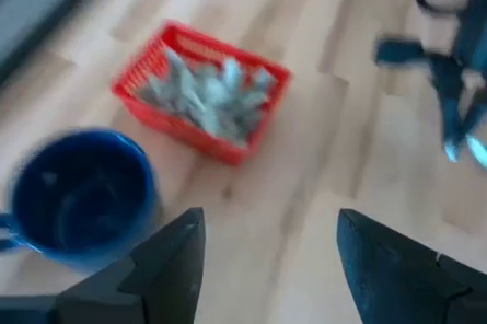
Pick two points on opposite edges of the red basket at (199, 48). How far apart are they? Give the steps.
True span ≈ 11.4 cm
Edge pixels: (174, 137), (222, 42)
Span in pixels = √((222 - 174)² + (137 - 42)²) = 106 px
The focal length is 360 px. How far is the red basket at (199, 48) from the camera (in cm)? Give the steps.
Depth = focal length × true span / span in pixels = 360 × 11.4 / 106 = 38.7 cm
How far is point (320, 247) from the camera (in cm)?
34.2
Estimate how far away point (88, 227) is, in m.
0.327
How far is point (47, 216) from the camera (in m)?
0.298
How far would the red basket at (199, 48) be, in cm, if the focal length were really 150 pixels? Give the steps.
Depth = focal length × true span / span in pixels = 150 × 11.4 / 106 = 16.1 cm
